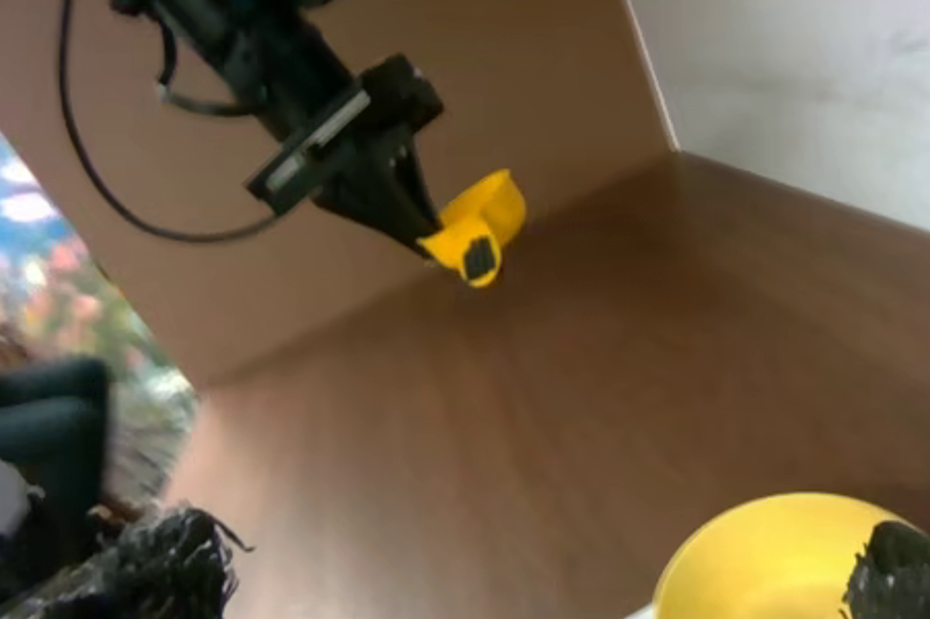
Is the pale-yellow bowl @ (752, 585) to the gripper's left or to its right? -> Right
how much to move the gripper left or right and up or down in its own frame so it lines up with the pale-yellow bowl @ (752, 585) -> 9.6 centimeters to the right / 18.2 centimeters down
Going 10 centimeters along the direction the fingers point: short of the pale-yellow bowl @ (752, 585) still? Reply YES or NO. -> YES
